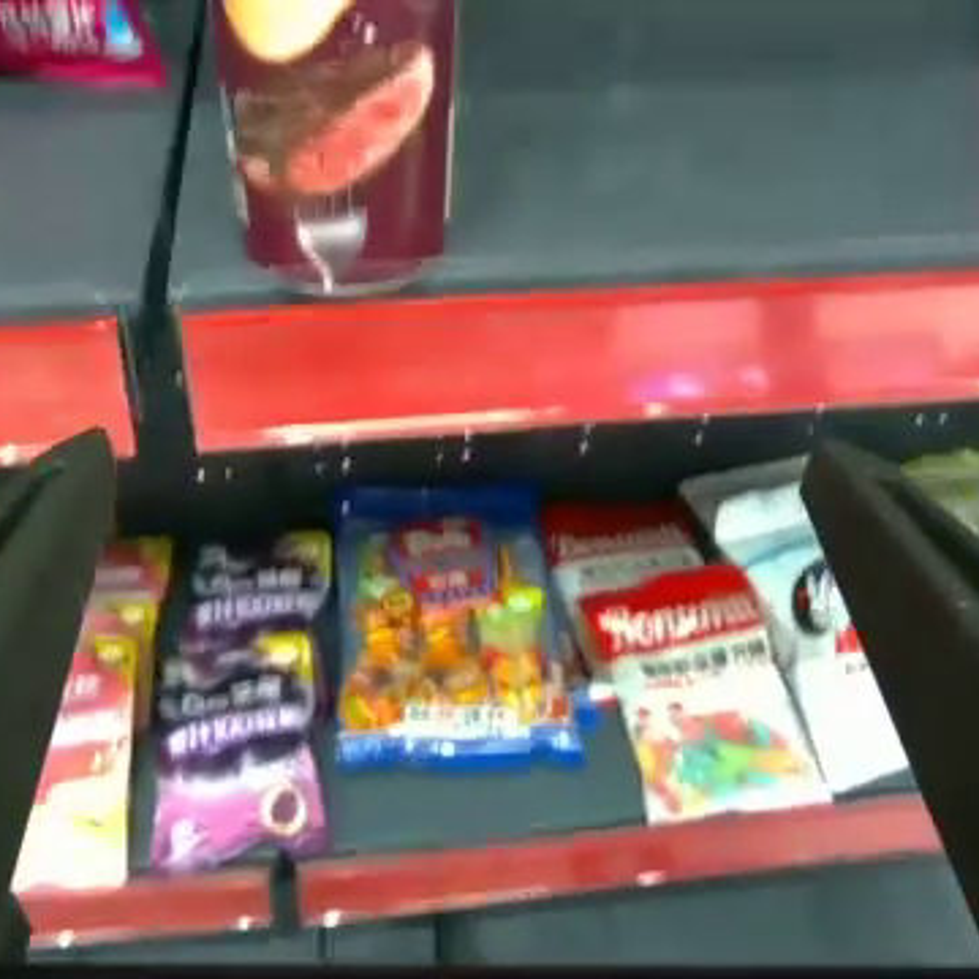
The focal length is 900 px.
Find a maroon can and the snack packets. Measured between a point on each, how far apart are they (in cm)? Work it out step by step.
Maroon can: pixel (333, 137), depth ≈ 22.8 cm
Snack packets: pixel (428, 654), depth ≈ 61.6 cm
Difference in the image plane ≈ 20.1 cm
Depth difference = 61.6 − 22.8 = 38.8 cm
Total distance = √(difference in the image plane² + depth difference²) = √(20.1² + 38.8²) = 43.7 cm
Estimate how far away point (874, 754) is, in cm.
60.3
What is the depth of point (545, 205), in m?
0.299
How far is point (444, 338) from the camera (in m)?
0.263
